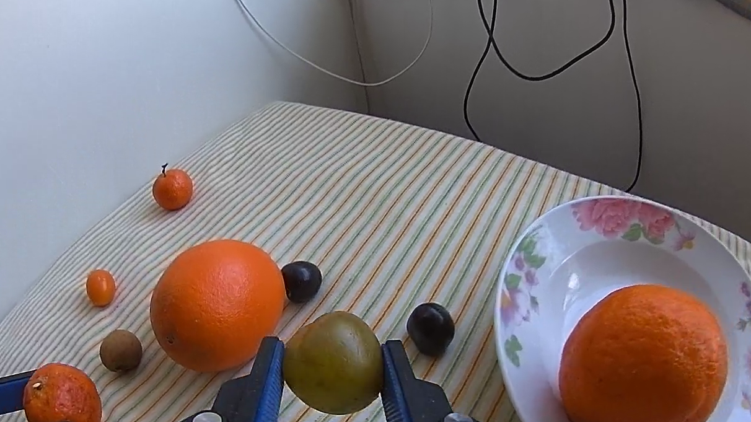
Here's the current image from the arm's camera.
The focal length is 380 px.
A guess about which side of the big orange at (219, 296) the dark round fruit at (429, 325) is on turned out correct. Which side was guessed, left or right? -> right
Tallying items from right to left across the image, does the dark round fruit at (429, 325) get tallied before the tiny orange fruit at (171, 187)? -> yes
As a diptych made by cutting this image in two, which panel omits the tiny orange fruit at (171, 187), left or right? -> right
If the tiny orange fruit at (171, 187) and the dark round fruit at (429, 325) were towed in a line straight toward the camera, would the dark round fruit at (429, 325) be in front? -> yes
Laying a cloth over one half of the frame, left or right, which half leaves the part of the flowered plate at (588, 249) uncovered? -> left
